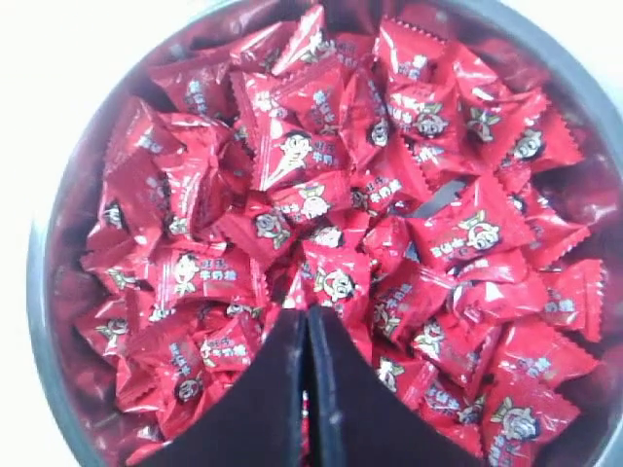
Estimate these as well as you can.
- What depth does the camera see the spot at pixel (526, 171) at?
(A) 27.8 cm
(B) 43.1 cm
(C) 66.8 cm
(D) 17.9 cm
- D
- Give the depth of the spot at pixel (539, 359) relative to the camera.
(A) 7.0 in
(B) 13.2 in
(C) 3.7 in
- A
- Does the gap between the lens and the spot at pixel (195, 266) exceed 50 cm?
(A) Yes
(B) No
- B
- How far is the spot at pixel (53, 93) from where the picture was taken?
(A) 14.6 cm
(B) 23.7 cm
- B
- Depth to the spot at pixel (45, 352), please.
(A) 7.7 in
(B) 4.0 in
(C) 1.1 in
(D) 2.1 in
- A
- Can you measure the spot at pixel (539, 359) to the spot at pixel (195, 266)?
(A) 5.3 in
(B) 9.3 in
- A
